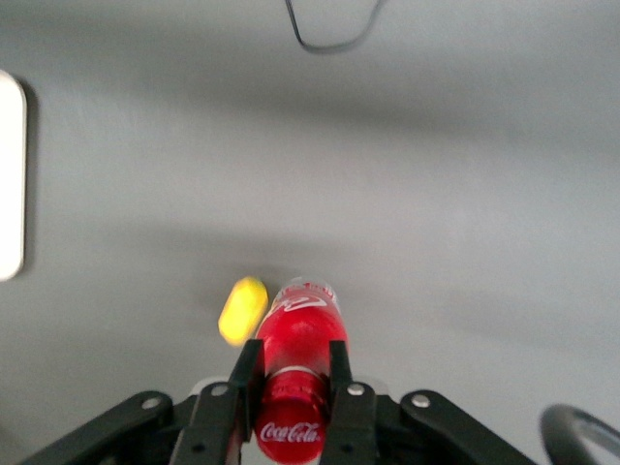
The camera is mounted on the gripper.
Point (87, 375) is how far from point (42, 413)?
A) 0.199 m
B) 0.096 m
B)
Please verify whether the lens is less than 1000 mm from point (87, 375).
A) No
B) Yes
B)
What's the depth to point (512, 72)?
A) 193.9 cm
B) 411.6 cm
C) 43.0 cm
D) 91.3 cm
C)
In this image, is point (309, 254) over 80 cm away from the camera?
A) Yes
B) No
B)
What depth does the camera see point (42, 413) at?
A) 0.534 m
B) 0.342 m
A)
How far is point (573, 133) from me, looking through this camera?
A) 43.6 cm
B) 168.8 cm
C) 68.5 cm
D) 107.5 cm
A)
